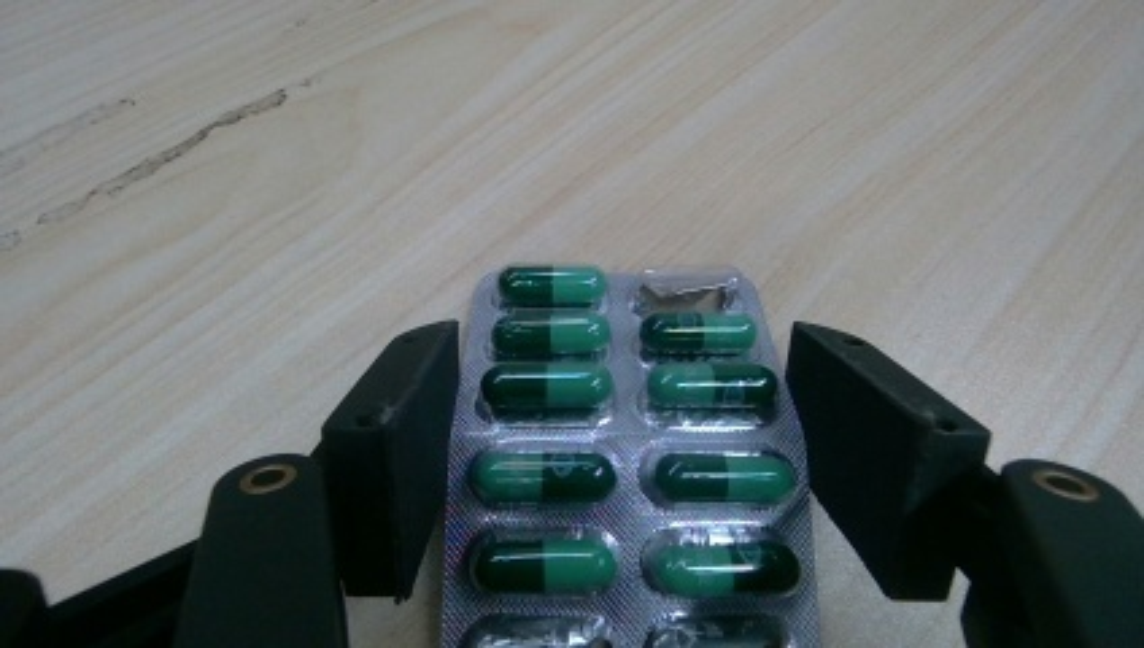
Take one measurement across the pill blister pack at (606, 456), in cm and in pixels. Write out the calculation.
Actual size ~ 5.1 cm
Edges: (451, 456), (805, 456)
Size in pixels = 805 - 451 = 354 px
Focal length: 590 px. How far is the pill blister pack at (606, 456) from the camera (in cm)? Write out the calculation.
Distance = focal length * actual size / size in pixels = 590 * 5.1 / 354 = 8.5 cm
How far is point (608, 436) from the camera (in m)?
0.085
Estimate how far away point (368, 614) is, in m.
0.081
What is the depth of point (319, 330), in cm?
12.1
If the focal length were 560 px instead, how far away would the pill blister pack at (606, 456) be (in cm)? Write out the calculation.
Distance = focal length * actual size / size in pixels = 560 * 5.1 / 354 = 8.1 cm
